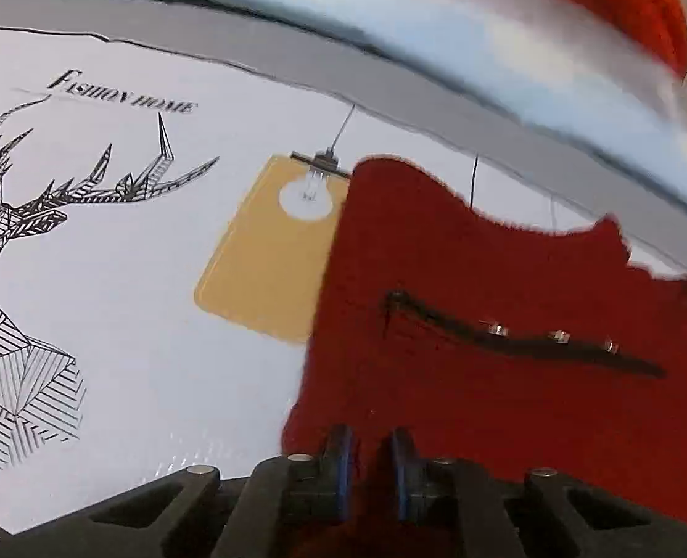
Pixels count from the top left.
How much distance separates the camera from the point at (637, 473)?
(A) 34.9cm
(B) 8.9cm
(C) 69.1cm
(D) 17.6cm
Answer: (D)
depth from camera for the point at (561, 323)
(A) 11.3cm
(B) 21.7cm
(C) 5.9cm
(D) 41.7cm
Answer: (B)
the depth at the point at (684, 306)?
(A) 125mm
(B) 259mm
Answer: (B)
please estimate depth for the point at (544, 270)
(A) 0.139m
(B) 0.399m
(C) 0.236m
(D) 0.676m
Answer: (C)
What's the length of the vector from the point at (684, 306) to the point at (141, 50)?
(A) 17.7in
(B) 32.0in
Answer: (A)
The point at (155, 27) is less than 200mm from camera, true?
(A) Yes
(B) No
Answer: (B)
